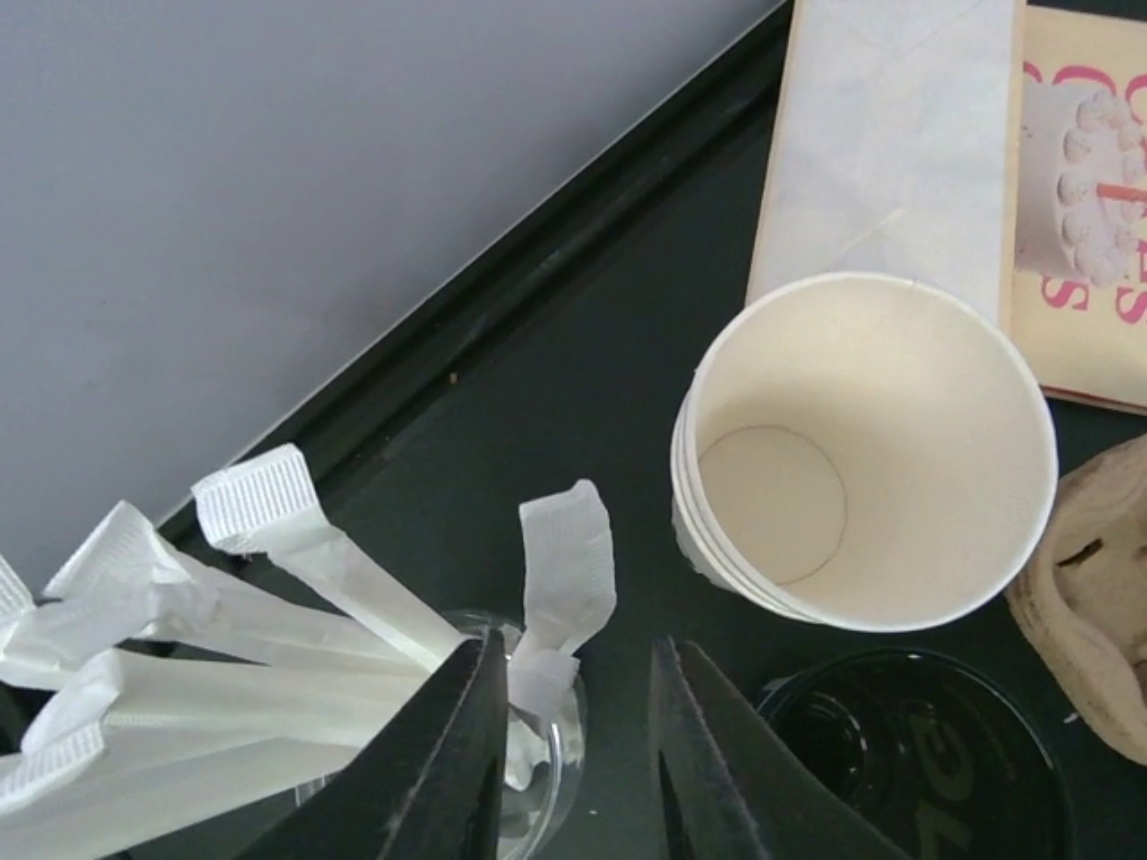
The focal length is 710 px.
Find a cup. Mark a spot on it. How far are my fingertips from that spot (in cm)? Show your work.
Where the fingertips would meet: at (580, 677), depth ≈ 9.6 cm
Cup: at (862, 457), depth ≈ 24.4 cm
Ahead = object depth - fingertip depth = 24.4 - 9.6 = 14.8 cm
Right of the fingertips ≈ 9.9 cm
Down from the fingertips ≈ -2.5 cm
Straight-line distance = √(ahead² + right² + down²) = √(14.8² + 9.9² + (-2.5)²) = 18.0 cm
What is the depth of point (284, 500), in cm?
8.9
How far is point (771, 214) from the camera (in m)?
0.33
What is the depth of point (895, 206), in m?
0.32
